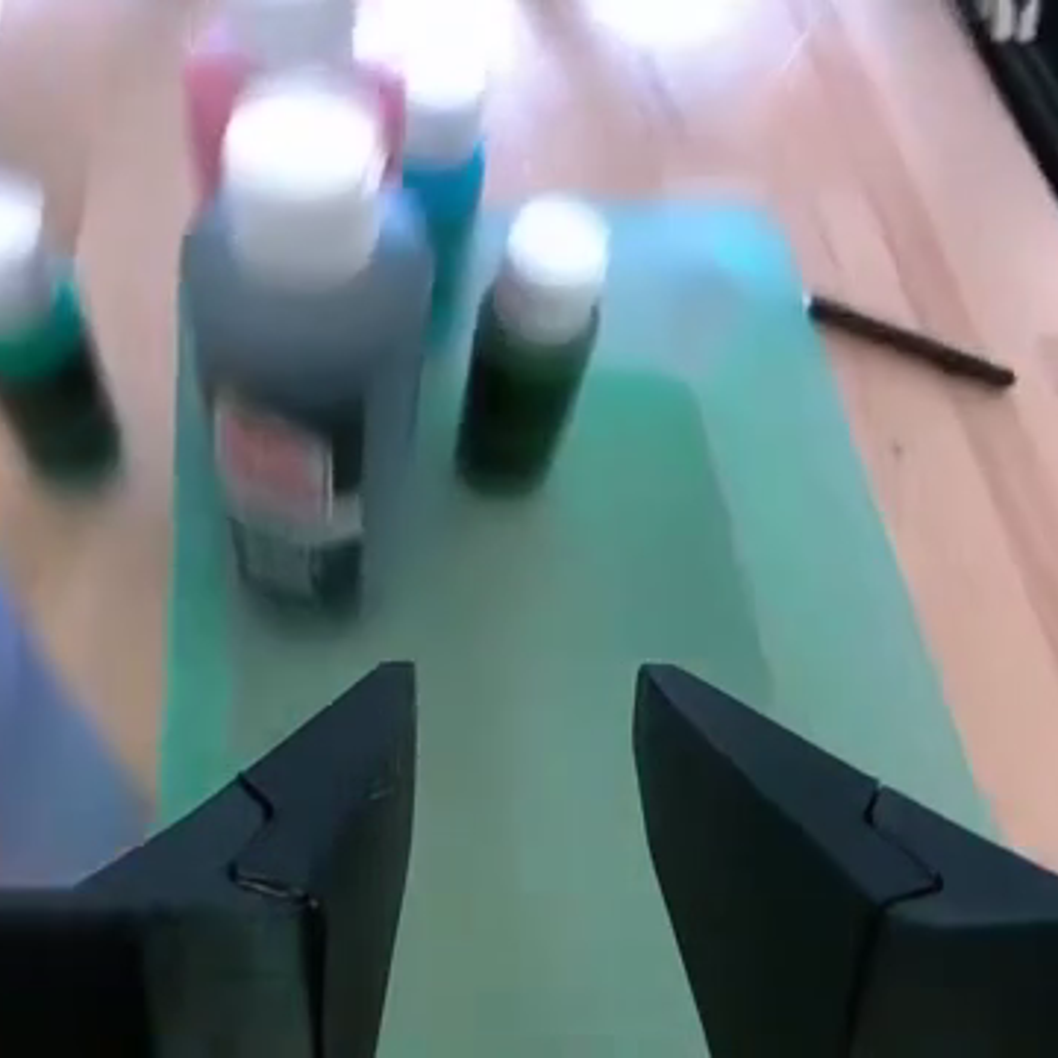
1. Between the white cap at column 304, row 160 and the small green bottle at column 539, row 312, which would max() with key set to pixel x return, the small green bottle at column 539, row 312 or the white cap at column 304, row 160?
the small green bottle
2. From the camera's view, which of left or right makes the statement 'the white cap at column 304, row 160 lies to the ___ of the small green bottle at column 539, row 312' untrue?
right
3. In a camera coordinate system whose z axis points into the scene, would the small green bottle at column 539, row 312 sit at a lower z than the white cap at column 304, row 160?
no
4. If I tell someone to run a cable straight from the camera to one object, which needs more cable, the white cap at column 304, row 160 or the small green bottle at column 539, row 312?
the small green bottle
